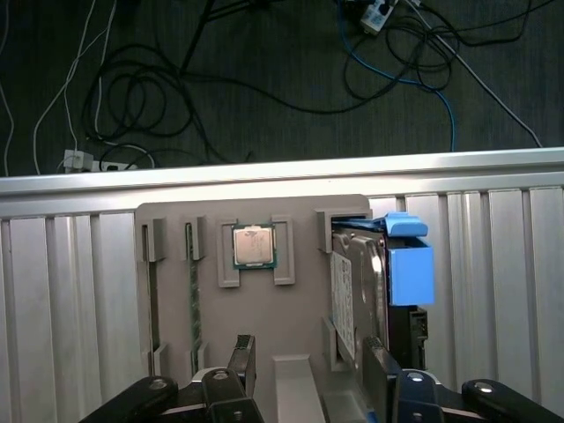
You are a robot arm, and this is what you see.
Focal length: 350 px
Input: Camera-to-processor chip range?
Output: approximately 11.7 inches
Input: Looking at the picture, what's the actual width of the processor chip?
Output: approximately 1.4 inches
